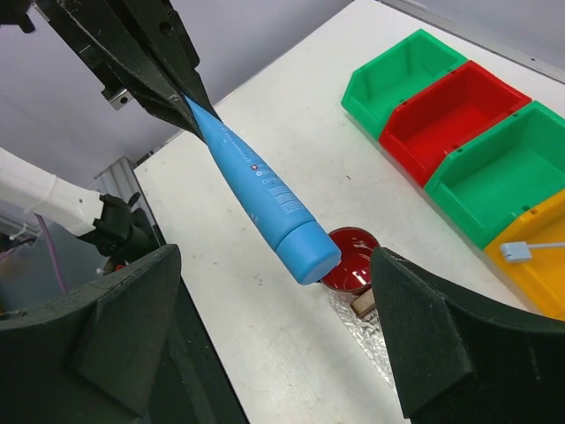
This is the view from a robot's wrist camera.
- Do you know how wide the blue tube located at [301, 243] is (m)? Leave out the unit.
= 0.026
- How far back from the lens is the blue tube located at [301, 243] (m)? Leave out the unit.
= 0.179
